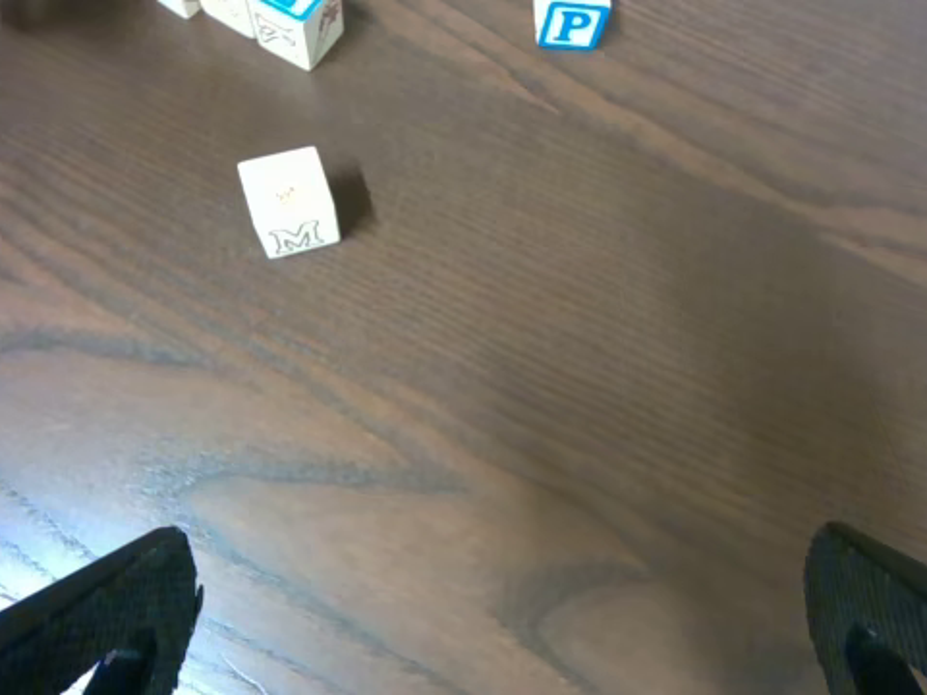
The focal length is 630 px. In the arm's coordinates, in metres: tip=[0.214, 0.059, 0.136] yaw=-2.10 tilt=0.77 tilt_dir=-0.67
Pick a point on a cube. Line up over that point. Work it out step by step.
Cube: pixel (300, 47)
Where the gripper would land: (436, 568)
Gap right in the image ≈ -0.070 m
Gap up in the image ≈ 0.215 m
Image right, in the arm's axes = (cos(yaw), sin(yaw)) = (cos(-2.10), sin(-2.10)) = (-0.505, -0.863)
Image up, in the arm's axes = (-sin(yaw), cos(yaw)) = (0.863, -0.505)
Move = gap right * image right + gap up * image up = -0.070 * (-0.505, -0.863) + 0.215 * (0.863, -0.505) = (0.221, -0.048) m
Goal = tip + move = (0.214, 0.059) + (0.221, -0.048) = (0.435, 0.011) m
Distance to move = sqrt(0.221^2 + (-0.048)^2) = 0.226 m
Lined up to begin with (within 0.02 m)? 0.226 >= 0.02, so no
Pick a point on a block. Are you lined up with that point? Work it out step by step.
Block: pixel (284, 180)
Where the gripper would land: (436, 568)
Gap right in the image ≈ -0.066 m
Gap up in the image ≈ 0.139 m
Image right, in the arm's axes = (cos(yaw), sin(yaw)) = (cos(-2.10), sin(-2.10)) = (-0.505, -0.863)
Image up, in the arm's axes = (-sin(yaw), cos(yaw)) = (0.863, -0.505)
Move = gap right * image right + gap up * image up = -0.066 * (-0.505, -0.863) + 0.139 * (0.863, -0.505) = (0.153, -0.013) m
Goal = tip + move = (0.214, 0.059) + (0.153, -0.013) = (0.367, 0.046) m
Distance to move = sqrt(0.153^2 + (-0.013)^2) = 0.154 m
Lined up (within 0.02 m)? 0.154 >= 0.02, so no
